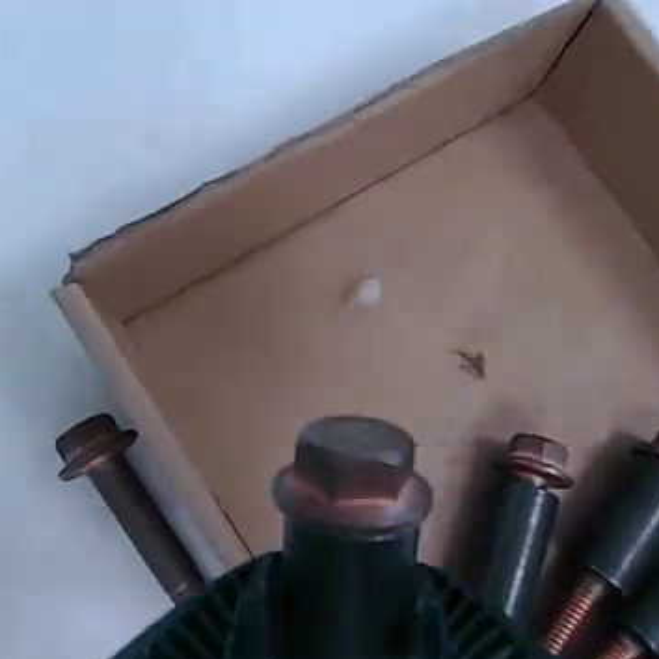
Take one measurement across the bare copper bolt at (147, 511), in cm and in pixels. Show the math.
Real size ≈ 4.8 cm
Edges: (72, 427), (197, 566)
Apparent size = sqrt((197 - 72)^2 + (566 - 427)^2) = 187 px
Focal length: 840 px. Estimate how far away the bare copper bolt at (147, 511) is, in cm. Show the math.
Depth = focal length * real size / apparent size = 840 * 4.8 / 187 = 21.6 cm
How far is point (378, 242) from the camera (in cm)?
24.6
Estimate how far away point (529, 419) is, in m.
0.24
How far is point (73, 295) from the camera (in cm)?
18.4
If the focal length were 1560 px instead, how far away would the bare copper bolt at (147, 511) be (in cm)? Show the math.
Depth = focal length * real size / apparent size = 1560 * 4.8 / 187 = 40.0 cm
